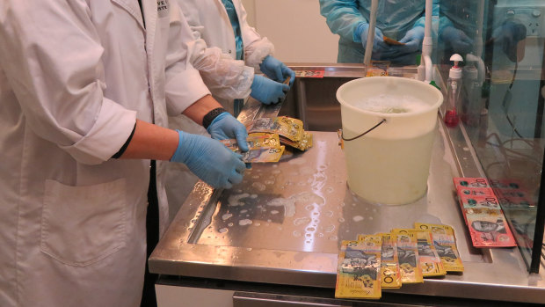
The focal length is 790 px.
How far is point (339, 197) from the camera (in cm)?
181.5
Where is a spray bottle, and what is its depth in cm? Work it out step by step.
Location: (454, 93)
Endpoints: (451, 127), (456, 54)
Span in pixels = sqrt((456 - 451)^2 + (127 - 54)^2) = 73 px
Physical span ≈ 19.2 cm
Depth = focal length * physical span / span in pixels = 790 * 19.2 / 73 = 207.8 cm
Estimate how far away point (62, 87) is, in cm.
159.5
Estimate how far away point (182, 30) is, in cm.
216.5
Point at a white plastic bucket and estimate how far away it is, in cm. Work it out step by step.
Location: (390, 141)
Endpoints: (388, 76), (389, 203)
Span in pixels = sqrt((389 - 388)^2 + (203 - 76)^2) = 127 px
Physical span ≈ 27.6 cm
Depth = focal length * physical span / span in pixels = 790 * 27.6 / 127 = 171.7 cm
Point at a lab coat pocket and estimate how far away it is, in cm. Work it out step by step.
Location: (83, 222)
Endpoints: (40, 244), (125, 200)
Span in pixels = sqrt((125 - 40)^2 + (244 - 200)^2) = 96 px
Physical span ≈ 21.9 cm
Depth = focal length * physical span / span in pixels = 790 * 21.9 / 96 = 180.2 cm
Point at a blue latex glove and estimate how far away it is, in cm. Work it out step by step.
Location: (209, 160)
Endpoints: (178, 142), (242, 179)
Span in pixels = sqrt((242 - 178)^2 + (179 - 142)^2) = 74 px
Physical span ≈ 16.9 cm
Depth = focal length * physical span / span in pixels = 790 * 16.9 / 74 = 180.4 cm
